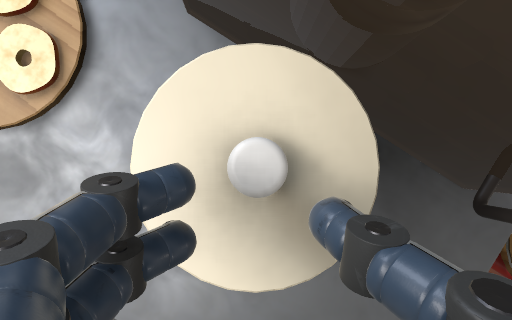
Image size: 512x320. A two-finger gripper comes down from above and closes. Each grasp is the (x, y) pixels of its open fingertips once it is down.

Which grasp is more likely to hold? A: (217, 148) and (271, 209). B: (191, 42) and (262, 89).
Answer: A

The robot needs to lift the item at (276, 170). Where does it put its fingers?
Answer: [[244, 215], [270, 119]]

